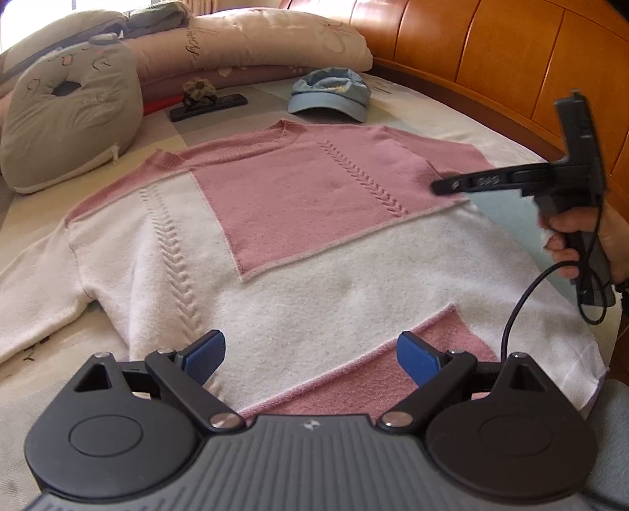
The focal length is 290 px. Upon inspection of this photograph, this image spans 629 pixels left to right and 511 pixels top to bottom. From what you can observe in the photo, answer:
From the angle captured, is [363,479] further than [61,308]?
No

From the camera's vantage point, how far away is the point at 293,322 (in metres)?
0.201

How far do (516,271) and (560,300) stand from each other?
2.67 inches

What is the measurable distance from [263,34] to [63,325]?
760 millimetres

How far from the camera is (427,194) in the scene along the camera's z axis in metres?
0.320

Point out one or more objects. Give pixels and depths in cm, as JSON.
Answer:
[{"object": "sweater", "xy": [314, 251], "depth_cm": 24.7}]

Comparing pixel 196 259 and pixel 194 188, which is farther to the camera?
pixel 194 188

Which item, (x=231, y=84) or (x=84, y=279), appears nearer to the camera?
(x=84, y=279)

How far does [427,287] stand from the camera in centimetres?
22.9

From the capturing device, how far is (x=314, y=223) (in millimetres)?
273

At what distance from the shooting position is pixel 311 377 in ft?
0.569

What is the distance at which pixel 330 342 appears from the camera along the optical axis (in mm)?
192

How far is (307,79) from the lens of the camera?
0.556 meters

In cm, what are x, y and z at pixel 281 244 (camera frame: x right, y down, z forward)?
(-2.5, -1.8, 25.1)

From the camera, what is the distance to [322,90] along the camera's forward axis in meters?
0.498

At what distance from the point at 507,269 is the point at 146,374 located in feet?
1.013

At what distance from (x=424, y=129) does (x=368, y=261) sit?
41.4 cm

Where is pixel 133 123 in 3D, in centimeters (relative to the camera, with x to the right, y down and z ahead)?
(-29.9, -23.9, 38.5)
